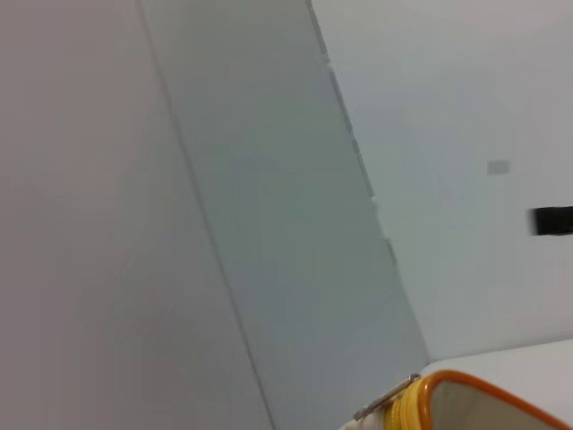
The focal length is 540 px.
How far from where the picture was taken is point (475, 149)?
2.782 ft

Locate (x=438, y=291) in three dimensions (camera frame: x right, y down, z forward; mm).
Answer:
(263, 124, 914)

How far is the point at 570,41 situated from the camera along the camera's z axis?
2.482ft

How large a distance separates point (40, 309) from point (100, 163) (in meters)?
0.149

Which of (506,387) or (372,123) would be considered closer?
(506,387)

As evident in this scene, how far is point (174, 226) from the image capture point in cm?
56.5

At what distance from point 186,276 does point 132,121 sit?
6.61 inches

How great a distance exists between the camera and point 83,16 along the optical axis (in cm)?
54.4

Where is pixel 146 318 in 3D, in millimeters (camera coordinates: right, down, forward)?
(-124, 93, 506)

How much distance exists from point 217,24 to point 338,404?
520mm

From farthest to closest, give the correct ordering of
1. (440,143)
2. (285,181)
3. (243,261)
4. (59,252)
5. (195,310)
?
(440,143) > (285,181) > (243,261) > (195,310) > (59,252)

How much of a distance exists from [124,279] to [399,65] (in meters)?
0.599

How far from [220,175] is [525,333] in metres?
0.540

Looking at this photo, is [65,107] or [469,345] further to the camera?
[469,345]

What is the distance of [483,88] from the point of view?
0.827m

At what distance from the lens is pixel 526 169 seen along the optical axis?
2.668ft

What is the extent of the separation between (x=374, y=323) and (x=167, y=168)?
16.68 inches

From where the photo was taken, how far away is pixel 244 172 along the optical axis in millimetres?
689

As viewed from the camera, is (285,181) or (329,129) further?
(329,129)

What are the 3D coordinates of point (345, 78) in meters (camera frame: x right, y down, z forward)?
(0.111, -0.240, 0.942)

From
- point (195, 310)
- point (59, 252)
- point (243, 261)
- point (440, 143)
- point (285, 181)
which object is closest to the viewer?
point (59, 252)

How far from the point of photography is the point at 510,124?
81.5 centimetres

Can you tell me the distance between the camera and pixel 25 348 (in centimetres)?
41.3
